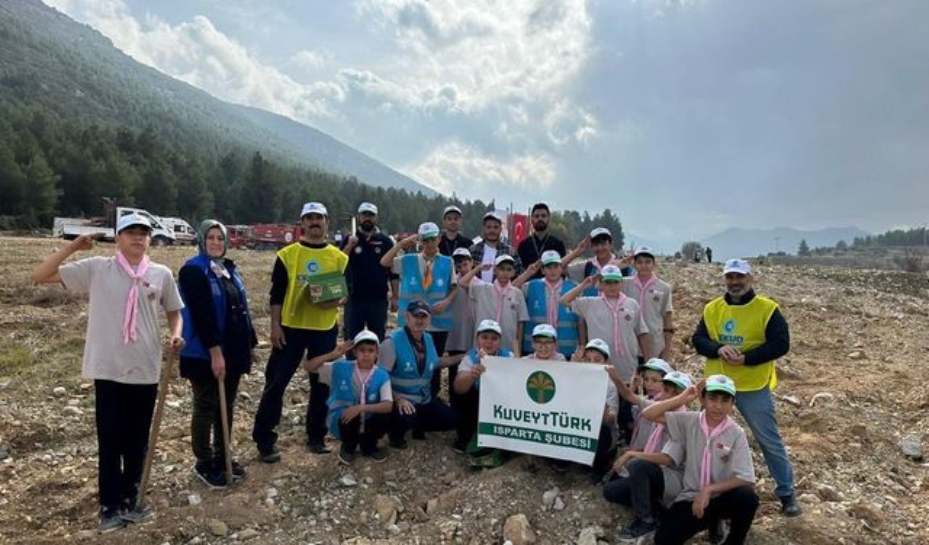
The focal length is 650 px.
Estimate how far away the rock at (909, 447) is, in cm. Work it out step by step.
Opposite edges: (912, 433), (912, 460)
Actual size ≈ 34.5 cm
Size in the image = 460 - 433 = 27 px
Depth = focal length · actual size / size in the image = 650 · 34.5 / 27 = 830.6 cm
